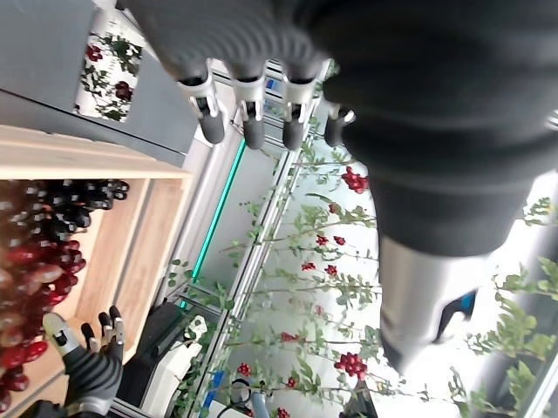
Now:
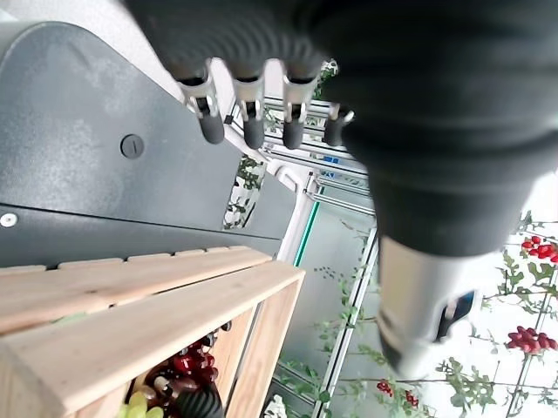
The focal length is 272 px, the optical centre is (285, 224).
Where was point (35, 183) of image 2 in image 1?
out of view
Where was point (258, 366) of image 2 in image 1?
[142, 272]
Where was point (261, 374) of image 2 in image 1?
[145, 279]
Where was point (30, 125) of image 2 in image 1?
out of view
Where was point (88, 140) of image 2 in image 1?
out of view
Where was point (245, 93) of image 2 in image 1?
moved
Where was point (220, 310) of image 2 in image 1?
[17, 164]
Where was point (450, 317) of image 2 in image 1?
on the gripper
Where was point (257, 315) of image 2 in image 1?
[139, 221]
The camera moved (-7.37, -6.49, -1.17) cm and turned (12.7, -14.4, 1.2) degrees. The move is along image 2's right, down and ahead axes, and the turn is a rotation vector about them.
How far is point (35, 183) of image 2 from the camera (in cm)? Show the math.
Match in image 1: out of view, so can't triangulate
Depth ≈ 19.1 cm
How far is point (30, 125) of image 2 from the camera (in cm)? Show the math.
Match in image 1: out of view, so can't triangulate
Depth ≈ 17.8 cm
